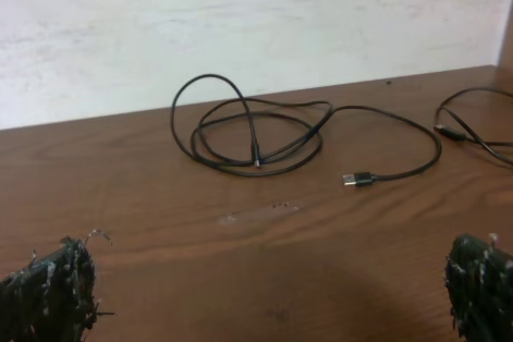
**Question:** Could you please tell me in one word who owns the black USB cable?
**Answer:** Unknown

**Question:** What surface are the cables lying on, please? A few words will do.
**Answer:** A brown wooden surface

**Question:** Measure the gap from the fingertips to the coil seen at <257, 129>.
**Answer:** ~42.9 centimetres

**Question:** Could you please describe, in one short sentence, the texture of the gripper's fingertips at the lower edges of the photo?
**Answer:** They look dark, rough and ragged, with frayed pale bits sticking out.

